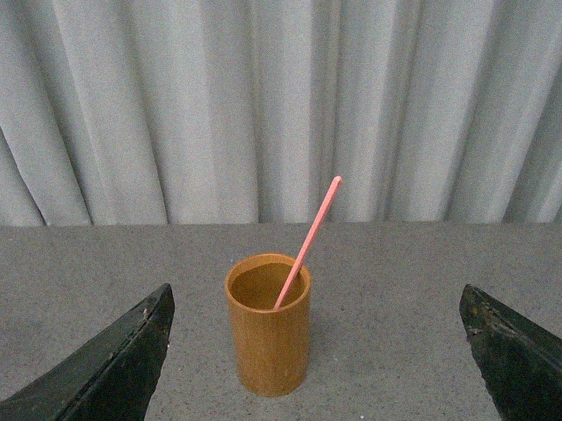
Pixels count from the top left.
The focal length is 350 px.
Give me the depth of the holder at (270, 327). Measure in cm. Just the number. 30.8
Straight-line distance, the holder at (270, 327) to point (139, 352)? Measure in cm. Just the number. 23.9
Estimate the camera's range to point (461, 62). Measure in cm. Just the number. 53.5
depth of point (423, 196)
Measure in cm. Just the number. 65.9
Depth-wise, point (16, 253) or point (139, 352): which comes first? point (139, 352)
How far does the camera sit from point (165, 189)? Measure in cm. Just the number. 64.3
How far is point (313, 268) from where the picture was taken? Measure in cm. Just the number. 54.0
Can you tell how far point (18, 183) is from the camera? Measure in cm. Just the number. 59.6
